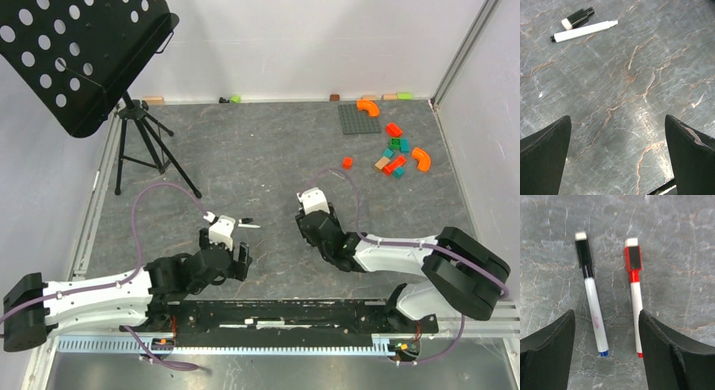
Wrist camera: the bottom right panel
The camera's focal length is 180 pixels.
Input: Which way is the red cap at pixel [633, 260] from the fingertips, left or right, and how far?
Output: 24 mm to the right, roughly.
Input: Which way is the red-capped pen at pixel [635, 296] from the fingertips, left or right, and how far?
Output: 27 mm to the right, roughly.
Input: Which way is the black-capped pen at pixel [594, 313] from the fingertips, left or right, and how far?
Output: 12 mm to the left, roughly.
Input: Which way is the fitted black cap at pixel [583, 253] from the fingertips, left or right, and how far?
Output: 21 mm to the left, roughly.
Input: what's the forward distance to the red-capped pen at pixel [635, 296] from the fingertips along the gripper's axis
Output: 22 mm from the fingertips.
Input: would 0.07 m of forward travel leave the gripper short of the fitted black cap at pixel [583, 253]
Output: no
